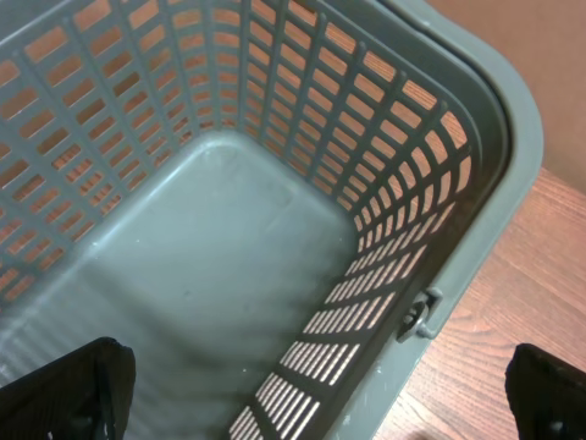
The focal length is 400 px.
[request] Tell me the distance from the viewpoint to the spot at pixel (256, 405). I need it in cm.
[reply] 34
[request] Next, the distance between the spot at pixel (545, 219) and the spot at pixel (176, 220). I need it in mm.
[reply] 481
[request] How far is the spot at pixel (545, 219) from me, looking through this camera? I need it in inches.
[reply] 21
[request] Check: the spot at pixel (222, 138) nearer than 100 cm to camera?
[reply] Yep
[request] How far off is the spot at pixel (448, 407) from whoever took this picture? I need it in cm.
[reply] 43
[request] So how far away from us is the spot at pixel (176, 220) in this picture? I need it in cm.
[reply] 45
